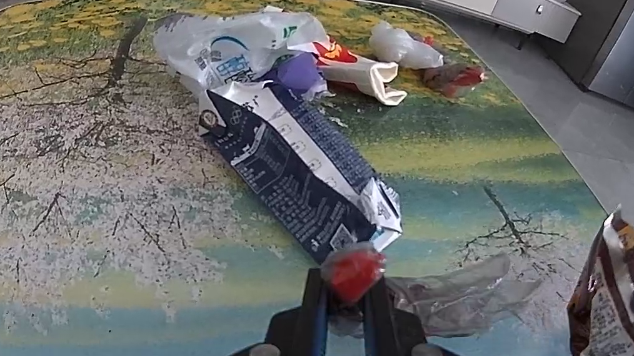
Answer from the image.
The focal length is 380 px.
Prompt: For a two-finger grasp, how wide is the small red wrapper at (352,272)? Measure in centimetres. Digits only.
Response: 1.7

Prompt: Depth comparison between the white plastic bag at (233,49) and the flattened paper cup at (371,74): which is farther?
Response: flattened paper cup

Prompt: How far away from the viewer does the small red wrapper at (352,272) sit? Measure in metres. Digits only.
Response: 0.103

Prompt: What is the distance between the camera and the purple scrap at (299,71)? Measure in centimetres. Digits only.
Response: 24.4

